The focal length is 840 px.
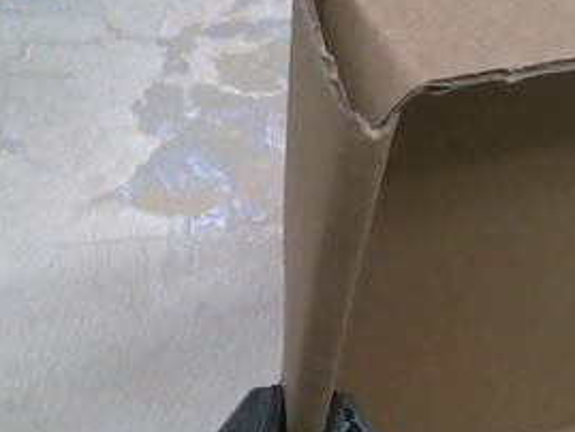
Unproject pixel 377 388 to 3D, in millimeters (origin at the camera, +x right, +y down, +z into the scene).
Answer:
(19, 36, 174)

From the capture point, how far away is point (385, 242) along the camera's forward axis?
0.486 ft

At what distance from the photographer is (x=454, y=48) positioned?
94 millimetres

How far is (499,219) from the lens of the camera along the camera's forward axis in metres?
0.153

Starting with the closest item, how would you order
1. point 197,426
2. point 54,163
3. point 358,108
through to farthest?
point 358,108 → point 197,426 → point 54,163

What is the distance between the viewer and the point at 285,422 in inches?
4.93

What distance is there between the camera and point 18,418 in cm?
18.8

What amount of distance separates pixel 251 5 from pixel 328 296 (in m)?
0.189

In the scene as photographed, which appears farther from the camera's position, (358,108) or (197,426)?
(197,426)

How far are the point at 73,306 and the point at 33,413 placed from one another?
2.8cm

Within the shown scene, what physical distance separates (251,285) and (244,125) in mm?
54

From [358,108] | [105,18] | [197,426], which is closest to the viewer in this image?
[358,108]

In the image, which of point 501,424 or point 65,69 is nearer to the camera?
point 501,424

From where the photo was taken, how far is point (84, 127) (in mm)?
236

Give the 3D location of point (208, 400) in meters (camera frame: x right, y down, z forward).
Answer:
(-0.019, 0.044, 0.198)

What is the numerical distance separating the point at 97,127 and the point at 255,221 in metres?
0.051

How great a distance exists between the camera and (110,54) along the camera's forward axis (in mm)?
252

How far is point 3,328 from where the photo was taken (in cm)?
19.9

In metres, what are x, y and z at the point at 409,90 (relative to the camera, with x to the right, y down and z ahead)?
(0.013, -0.013, 0.089)

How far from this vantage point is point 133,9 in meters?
0.264

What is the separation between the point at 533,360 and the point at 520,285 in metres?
0.028

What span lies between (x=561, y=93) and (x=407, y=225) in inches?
1.36

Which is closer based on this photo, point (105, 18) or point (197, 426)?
point (197, 426)
